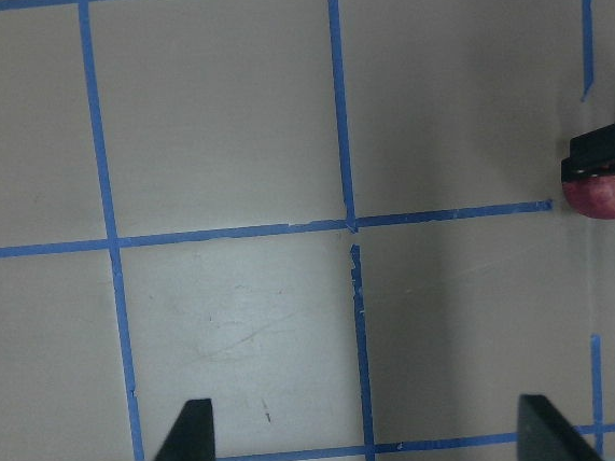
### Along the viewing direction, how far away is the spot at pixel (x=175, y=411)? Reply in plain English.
The depth is 0.520 metres.

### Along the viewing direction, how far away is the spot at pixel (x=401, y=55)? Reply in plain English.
The depth is 0.477 metres.

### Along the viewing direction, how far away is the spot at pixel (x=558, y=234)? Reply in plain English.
The depth is 0.491 metres.

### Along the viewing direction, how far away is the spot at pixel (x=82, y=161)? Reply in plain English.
The depth is 0.495 metres.

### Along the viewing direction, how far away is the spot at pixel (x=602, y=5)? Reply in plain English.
The depth is 0.467 metres.

